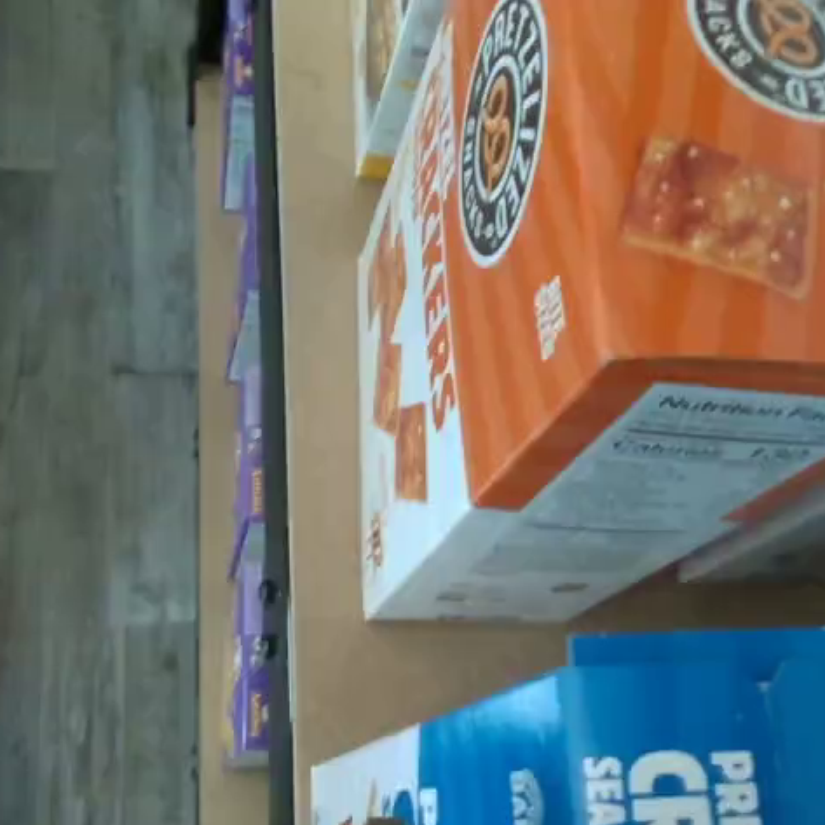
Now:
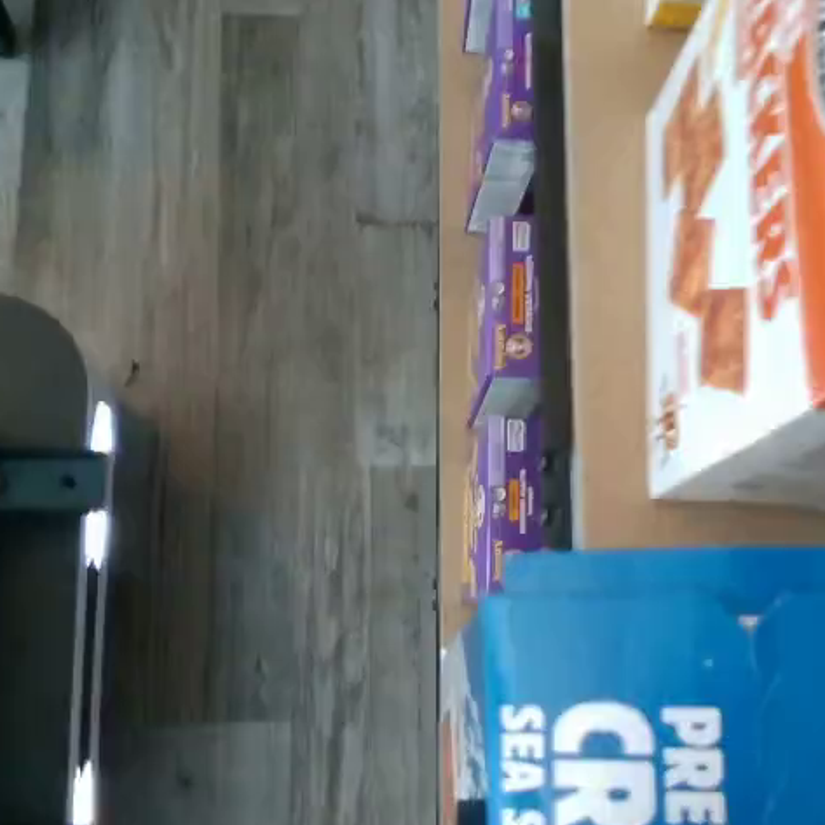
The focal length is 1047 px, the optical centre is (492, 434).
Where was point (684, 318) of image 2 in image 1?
[384, 438]
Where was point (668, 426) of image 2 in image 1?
[375, 544]
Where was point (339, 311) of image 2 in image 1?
[91, 463]
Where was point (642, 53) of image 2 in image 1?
[353, 201]
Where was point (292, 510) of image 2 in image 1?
[33, 678]
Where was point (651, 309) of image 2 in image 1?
[362, 434]
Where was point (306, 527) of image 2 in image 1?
[48, 697]
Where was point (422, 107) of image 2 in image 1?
[183, 261]
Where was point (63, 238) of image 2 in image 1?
out of view
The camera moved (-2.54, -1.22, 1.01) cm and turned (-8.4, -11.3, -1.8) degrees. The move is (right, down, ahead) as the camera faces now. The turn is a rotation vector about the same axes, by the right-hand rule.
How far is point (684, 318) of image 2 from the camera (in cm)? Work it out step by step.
Match in image 1: (384, 438)
Lens distortion: small
With the camera's turn undone = (384, 438) rotated by (8.4, 11.3, 1.8) degrees = (594, 283)
Disparity in x = 594 - 684 = -90 px
Pixels from centre = 594 - 492 = 102 px
Depth = (focal length × move right - pixels from centre × move ahead) / disparity = (1047 × (-2.54) - 102 × 1.01) / (-90) = (-2659.38 - 103.02) / (-90) = -2762.4 / (-90) = 30.7 cm
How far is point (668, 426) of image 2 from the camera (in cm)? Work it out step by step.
Match in image 1: (375, 544)
Lens distortion: small
With the camera's turn undone = (375, 544) rotated by (8.4, 11.3, 1.8) degrees = (582, 389)
Disparity in x = 582 - 668 = -86 px
Pixels from centre = 582 - 492 = 90 px
Depth = (focal length × move right - pixels from centre × move ahead) / disparity = (1047 × (-2.54) - 90 × 1.01) / (-86) = (-2659.38 - 90.9) / (-86) = -2750.28 / (-86) = 32.0 cm
